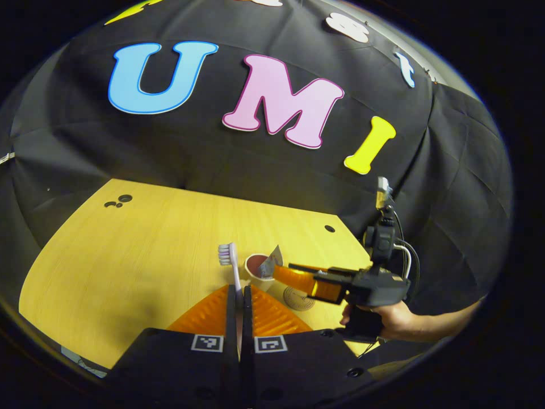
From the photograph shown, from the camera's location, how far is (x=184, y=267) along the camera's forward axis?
0.371m

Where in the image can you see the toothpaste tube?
(272,261)

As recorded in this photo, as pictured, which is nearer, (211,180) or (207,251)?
(207,251)

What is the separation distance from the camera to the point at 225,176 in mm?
626

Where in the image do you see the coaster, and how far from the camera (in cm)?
[298, 299], 41.0 cm

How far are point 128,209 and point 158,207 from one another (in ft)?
0.354

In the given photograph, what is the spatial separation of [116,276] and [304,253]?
54.5 cm

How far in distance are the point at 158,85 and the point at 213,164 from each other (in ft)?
1.184

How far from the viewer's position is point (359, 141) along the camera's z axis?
2.055 ft

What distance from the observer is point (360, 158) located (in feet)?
2.218

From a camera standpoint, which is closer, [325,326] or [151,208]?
[325,326]

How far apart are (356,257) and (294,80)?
0.752 metres

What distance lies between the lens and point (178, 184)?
604 millimetres

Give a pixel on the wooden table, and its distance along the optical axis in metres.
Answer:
(134,267), 0.304 metres

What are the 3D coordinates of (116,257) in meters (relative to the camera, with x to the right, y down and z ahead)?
(-0.366, 0.144, 0.298)

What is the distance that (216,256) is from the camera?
44.3 centimetres

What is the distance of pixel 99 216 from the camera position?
362 mm

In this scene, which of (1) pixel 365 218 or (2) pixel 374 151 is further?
(1) pixel 365 218

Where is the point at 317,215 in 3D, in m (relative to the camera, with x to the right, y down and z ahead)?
(0.218, 0.055, 0.851)

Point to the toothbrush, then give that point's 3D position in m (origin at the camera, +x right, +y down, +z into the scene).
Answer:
(227, 255), at (-0.040, 0.053, 0.157)

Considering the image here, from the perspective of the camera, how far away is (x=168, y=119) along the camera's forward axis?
0.433 meters
